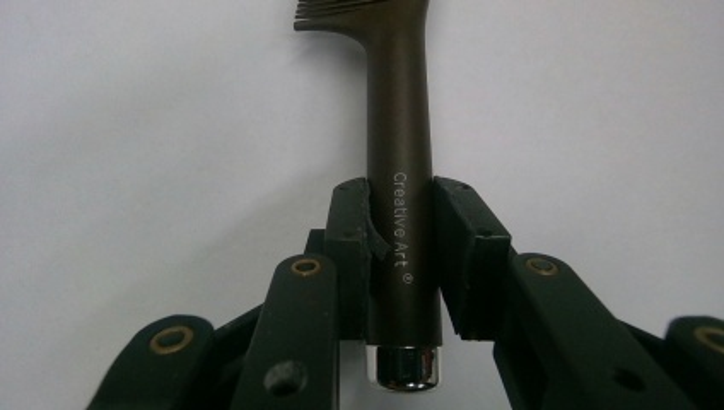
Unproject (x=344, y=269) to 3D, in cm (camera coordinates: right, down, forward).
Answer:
(-0.3, 1.3, 7.3)

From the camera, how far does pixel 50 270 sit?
0.109 metres

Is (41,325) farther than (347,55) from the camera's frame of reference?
No

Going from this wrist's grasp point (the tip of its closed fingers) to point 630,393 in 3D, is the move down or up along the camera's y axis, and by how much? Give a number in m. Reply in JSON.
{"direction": "down", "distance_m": 0.016}

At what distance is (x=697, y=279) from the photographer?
0.134 m

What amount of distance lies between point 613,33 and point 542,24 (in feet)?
0.111

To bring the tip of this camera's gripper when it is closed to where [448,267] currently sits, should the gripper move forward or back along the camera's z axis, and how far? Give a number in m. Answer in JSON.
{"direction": "back", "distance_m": 0.029}

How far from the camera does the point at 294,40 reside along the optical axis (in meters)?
0.141

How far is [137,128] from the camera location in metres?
0.124

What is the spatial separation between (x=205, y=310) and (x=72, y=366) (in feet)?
0.123

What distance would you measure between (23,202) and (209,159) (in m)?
0.056

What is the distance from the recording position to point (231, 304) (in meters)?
0.112

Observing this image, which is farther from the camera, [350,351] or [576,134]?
[576,134]

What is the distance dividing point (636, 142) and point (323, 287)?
0.148 metres

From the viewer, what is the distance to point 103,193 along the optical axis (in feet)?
0.383

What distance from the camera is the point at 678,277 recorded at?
133mm

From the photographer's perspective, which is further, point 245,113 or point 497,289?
point 245,113

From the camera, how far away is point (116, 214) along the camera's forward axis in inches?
4.55

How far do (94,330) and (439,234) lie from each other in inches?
4.00

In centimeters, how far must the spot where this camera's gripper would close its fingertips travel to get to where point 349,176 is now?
2.7

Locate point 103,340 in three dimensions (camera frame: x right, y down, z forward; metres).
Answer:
(-0.074, 0.039, 0.105)

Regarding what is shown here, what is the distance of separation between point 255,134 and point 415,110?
60 mm

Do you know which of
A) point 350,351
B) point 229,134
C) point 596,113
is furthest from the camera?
point 596,113

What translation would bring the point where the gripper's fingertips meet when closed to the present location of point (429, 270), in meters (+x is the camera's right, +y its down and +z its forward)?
(0.006, 0.009, -0.025)

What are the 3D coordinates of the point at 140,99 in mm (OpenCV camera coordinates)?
(-76, -36, 127)

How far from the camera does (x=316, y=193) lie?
4.92 inches

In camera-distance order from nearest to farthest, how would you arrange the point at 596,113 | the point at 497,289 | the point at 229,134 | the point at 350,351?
the point at 497,289
the point at 350,351
the point at 229,134
the point at 596,113
